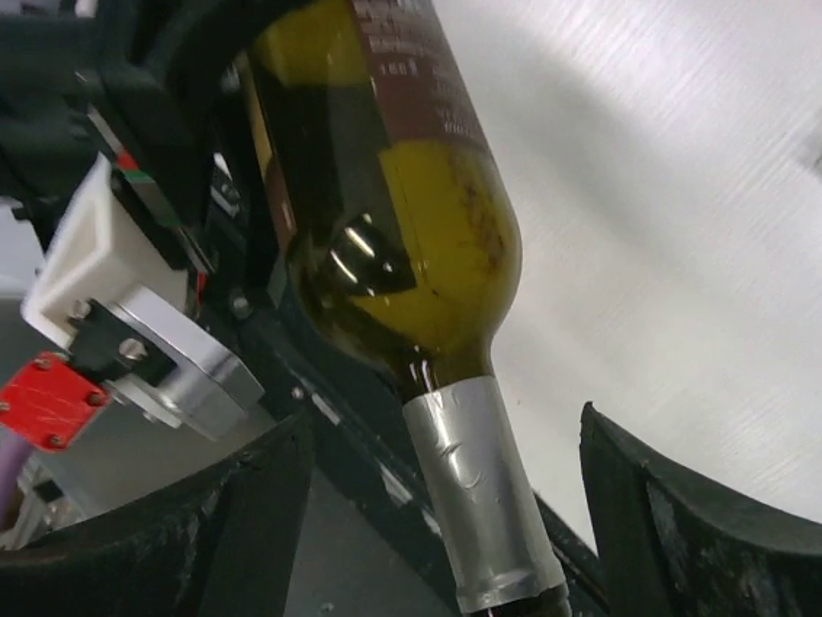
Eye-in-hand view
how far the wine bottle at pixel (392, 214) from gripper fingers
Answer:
~5.8cm
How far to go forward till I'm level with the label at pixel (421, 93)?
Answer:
~8.4cm
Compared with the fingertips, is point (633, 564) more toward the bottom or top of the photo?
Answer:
bottom
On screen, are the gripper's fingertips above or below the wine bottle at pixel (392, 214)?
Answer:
below
